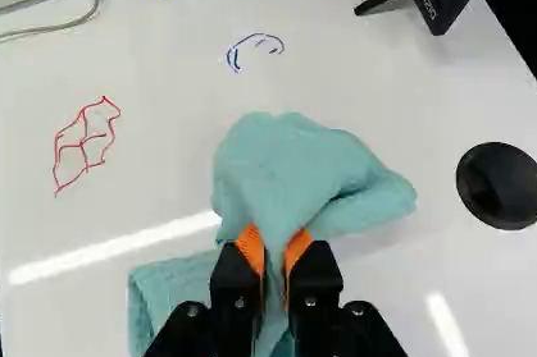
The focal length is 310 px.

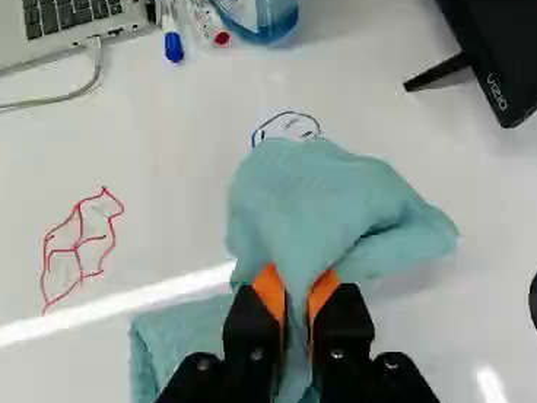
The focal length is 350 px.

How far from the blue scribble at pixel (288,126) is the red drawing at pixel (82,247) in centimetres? 21.9cm
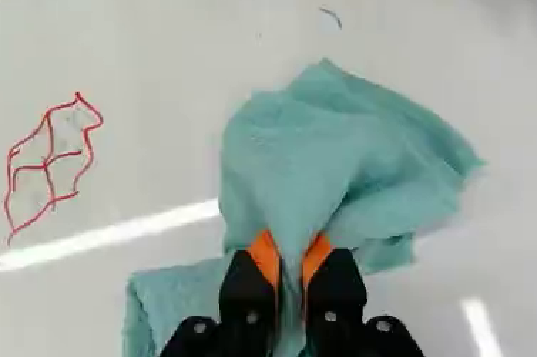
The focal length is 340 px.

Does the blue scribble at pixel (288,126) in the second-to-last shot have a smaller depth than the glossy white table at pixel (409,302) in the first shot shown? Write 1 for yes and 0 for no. 0
